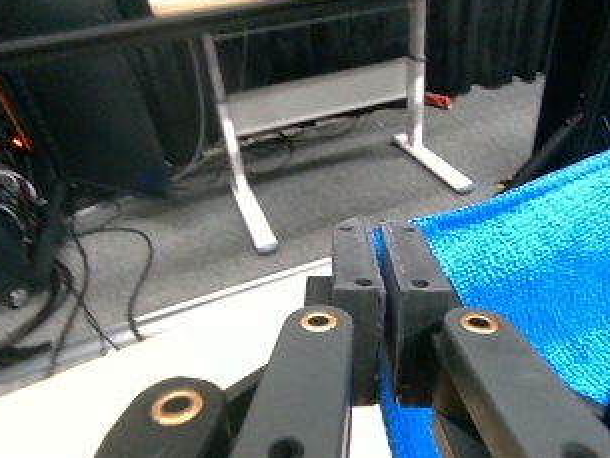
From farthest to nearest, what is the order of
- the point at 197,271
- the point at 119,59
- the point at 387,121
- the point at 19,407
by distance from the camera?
the point at 387,121 → the point at 197,271 → the point at 119,59 → the point at 19,407

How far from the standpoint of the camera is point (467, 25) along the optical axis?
2012 mm

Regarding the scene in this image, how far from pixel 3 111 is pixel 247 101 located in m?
0.819

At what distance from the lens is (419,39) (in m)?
1.521

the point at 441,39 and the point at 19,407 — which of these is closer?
the point at 19,407

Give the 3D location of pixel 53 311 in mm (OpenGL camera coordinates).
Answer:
(-735, -240, -1306)

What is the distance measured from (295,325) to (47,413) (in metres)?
0.325

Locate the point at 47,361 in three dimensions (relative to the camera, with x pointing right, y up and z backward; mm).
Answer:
(-669, -344, -1162)

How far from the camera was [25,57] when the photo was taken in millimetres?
745

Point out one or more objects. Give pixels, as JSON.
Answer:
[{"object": "blue cloth", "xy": [607, 269]}]

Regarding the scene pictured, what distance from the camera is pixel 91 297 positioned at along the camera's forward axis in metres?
1.343

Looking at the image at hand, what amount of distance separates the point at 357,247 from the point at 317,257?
4.155 feet

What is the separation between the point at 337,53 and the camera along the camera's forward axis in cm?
189.1

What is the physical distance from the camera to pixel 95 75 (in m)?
1.294

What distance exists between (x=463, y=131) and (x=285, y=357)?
2036mm

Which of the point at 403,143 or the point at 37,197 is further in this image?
the point at 403,143

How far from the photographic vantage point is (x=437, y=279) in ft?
0.267

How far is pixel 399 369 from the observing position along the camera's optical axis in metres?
0.082
